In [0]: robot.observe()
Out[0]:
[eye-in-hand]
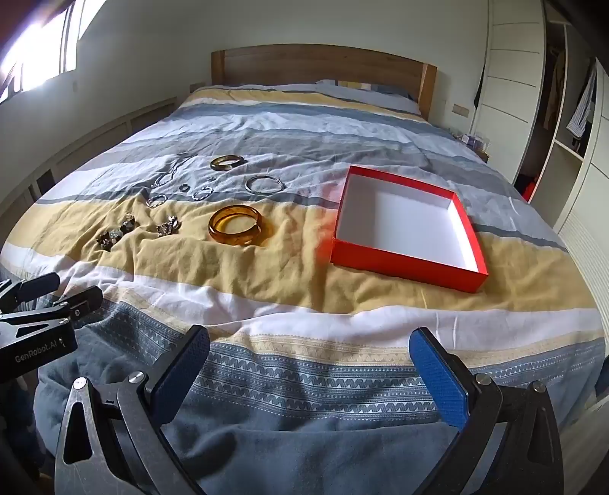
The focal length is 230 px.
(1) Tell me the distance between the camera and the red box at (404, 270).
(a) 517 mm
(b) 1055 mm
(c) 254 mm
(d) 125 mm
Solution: c
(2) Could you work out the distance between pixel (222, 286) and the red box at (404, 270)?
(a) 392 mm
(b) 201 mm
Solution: b
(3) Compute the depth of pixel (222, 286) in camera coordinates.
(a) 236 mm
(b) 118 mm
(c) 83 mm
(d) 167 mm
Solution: a
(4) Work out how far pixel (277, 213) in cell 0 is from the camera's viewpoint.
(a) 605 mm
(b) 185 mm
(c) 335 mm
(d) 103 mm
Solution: c
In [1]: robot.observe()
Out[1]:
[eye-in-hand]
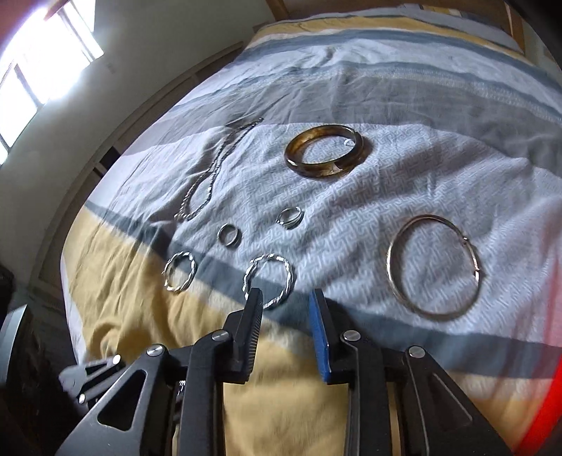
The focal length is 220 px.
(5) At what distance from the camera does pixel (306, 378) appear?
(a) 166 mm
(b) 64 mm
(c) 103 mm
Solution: c
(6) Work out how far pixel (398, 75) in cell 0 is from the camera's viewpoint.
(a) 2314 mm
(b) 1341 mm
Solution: b
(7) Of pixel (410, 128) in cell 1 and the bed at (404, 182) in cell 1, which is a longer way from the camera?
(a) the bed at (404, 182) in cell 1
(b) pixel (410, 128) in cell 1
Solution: b
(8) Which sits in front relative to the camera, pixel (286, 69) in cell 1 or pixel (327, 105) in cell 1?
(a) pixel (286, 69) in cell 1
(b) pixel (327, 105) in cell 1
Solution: b
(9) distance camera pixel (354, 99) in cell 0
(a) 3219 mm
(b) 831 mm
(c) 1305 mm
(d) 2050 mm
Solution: c
